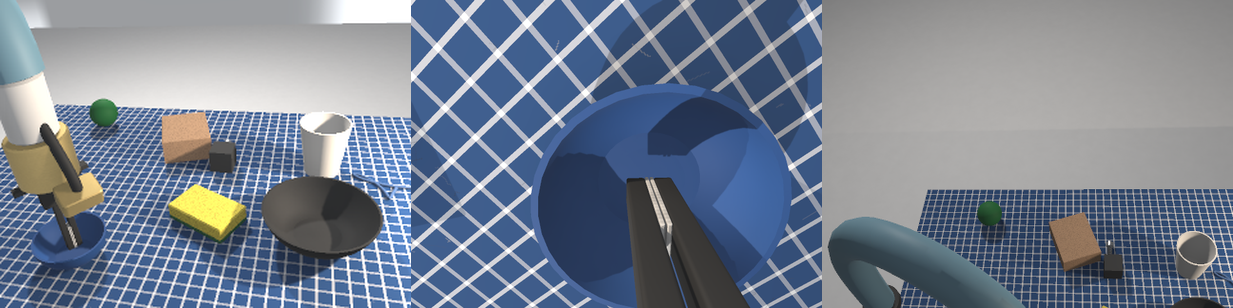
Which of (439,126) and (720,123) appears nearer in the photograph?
(720,123)

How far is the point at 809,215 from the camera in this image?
0.141 metres

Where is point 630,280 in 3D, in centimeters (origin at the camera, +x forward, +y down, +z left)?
(12.3, 6.7, -0.8)

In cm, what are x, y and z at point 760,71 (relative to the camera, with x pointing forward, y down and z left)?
(11.7, -4.1, -7.2)

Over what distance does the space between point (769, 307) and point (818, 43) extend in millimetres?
168

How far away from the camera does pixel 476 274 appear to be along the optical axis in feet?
0.513

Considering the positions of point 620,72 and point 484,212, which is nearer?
point 620,72

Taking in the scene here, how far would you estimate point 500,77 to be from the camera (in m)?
0.119

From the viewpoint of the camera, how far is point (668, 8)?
4.29 inches

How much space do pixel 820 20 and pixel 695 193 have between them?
0.102m

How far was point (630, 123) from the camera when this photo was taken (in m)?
0.115

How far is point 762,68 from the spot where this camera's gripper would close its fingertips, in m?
0.083

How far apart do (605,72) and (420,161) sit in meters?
0.116

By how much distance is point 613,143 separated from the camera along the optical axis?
0.403ft

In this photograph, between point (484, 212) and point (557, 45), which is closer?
point (557, 45)

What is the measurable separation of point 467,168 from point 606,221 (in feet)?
0.279

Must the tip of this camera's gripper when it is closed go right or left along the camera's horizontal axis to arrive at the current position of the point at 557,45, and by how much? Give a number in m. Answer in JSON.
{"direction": "left", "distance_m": 0.044}

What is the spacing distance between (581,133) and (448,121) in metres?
0.079

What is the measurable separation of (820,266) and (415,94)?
260 millimetres

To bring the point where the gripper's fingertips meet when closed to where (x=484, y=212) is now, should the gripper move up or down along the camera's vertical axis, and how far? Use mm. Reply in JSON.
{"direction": "down", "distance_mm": 18}

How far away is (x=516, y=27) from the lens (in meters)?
0.112

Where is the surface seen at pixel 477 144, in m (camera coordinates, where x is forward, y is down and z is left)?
(0.129, -0.005, 0.077)

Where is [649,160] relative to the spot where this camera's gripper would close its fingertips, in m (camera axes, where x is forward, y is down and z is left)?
(0.014, -0.014, -0.002)

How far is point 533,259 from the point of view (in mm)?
152

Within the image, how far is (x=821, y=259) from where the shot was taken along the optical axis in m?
0.150
